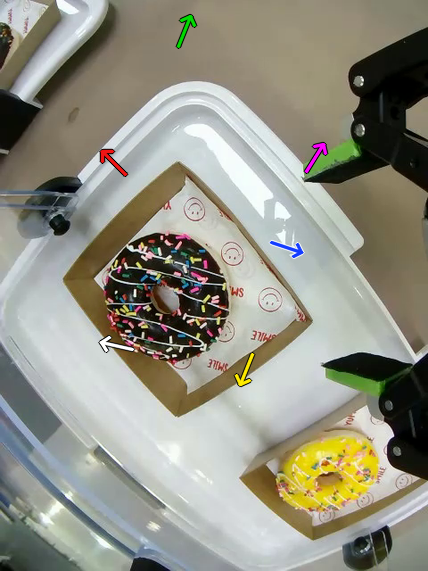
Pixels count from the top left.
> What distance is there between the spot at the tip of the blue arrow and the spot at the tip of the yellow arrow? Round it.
5 inches
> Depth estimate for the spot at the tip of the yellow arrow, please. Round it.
10 inches
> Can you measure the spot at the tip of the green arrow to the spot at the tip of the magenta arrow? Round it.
7 inches
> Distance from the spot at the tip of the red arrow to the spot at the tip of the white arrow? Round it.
6 inches
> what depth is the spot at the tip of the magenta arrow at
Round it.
9 inches
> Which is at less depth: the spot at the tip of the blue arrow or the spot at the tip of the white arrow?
The spot at the tip of the blue arrow
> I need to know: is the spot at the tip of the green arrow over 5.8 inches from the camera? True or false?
True
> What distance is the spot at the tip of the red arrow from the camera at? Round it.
9 inches
